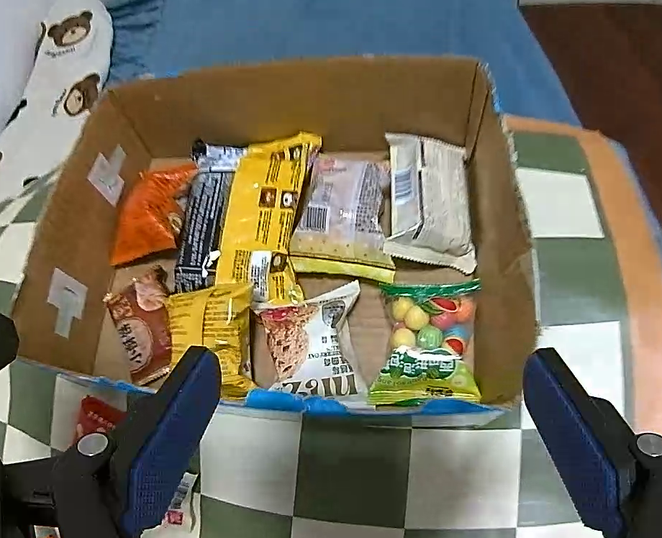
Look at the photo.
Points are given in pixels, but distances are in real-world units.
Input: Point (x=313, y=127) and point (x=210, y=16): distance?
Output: Straight line: 106.8 cm.
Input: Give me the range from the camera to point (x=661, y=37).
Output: Somewhere near 132.7 cm.
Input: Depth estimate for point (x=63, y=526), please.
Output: Roughly 5.5 cm from the viewpoint.
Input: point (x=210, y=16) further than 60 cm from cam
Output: yes
